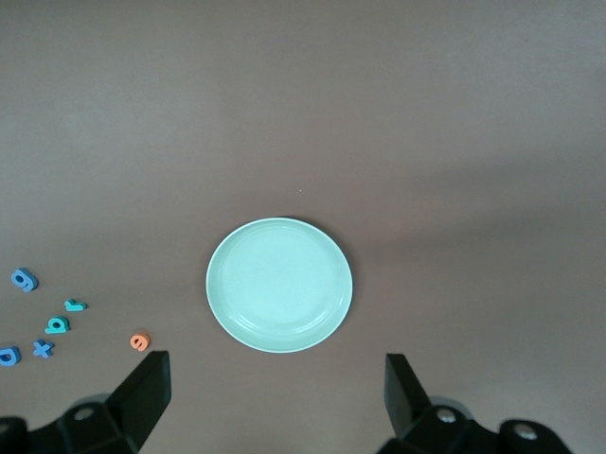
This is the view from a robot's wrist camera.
the surface at [553, 163] range from camera:
18 inches
the surface at [75, 387] z-depth:
23 inches
the surface at [535, 76] depth value:
17 inches
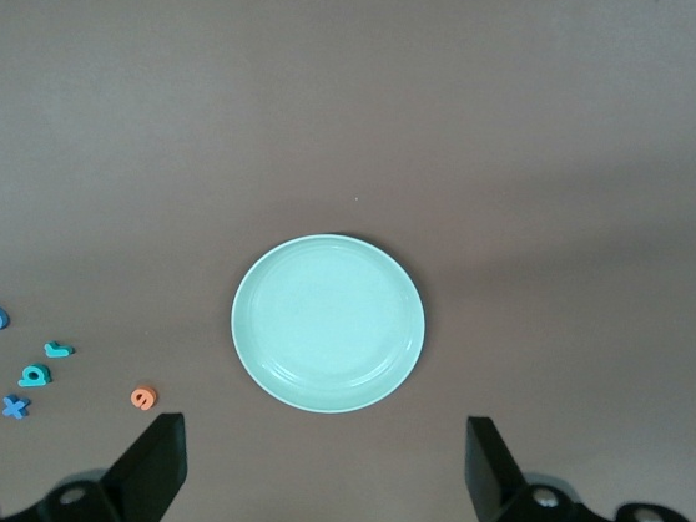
the surface at [428, 477] range from camera:
23 inches
the surface at [484, 145] z-depth:
18 inches
the surface at [347, 181] depth value:
19 inches
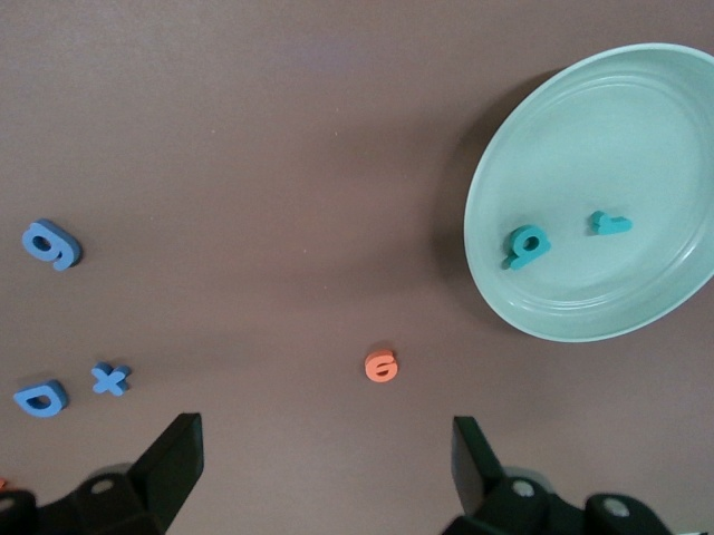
the surface at [464, 380] range from camera:
14 inches
the surface at [509, 56] z-depth:
10 inches
the surface at [233, 149] depth value:
11 inches
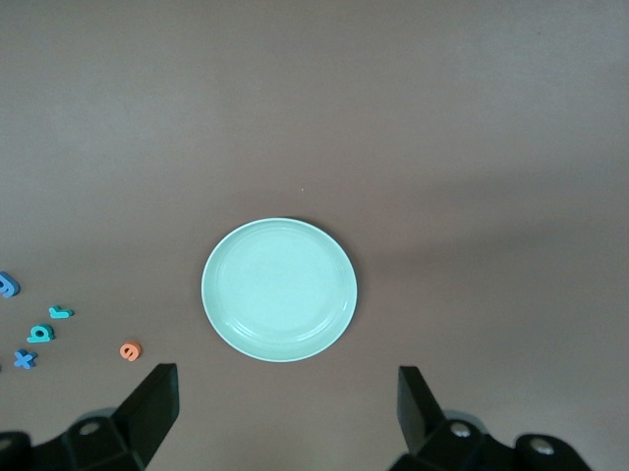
the surface at [51, 244] range from camera:
20 inches
the surface at [355, 38] z-depth:
17 inches
the surface at [357, 216] depth value:
19 inches
